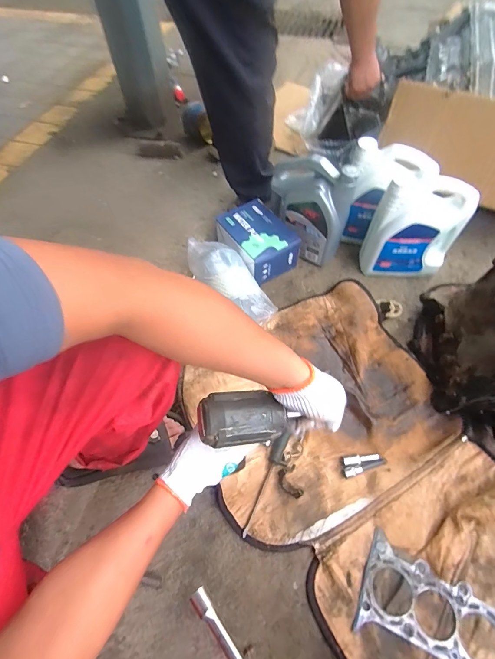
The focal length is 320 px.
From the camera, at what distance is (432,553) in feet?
2.000

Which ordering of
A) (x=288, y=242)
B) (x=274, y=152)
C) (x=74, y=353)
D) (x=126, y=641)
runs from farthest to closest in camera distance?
(x=274, y=152)
(x=288, y=242)
(x=126, y=641)
(x=74, y=353)

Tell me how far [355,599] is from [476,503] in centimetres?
29.8

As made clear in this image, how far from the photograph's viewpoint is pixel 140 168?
117.9 cm

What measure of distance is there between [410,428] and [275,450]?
12.33 inches

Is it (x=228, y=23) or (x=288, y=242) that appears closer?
(x=228, y=23)

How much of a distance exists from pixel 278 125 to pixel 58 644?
1562mm

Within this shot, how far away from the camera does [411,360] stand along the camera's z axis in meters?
0.812

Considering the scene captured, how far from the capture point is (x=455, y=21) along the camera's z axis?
1.018 meters

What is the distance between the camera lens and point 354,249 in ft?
3.373

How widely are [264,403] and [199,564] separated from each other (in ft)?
1.377

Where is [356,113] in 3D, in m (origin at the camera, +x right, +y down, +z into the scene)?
(0.358, -0.709, 1.061)

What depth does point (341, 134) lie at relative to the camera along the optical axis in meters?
1.135

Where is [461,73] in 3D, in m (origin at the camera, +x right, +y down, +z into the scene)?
(0.591, -0.710, 0.895)

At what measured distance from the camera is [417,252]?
870 millimetres

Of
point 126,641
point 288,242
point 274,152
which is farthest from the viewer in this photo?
point 274,152

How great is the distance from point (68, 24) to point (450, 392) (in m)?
2.729

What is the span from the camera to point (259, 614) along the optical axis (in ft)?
1.922

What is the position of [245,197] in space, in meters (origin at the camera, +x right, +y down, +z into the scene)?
(-0.005, -0.415, 1.012)

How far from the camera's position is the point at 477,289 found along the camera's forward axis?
76.8 cm

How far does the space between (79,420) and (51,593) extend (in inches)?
6.84

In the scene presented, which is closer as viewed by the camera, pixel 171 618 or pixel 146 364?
pixel 146 364
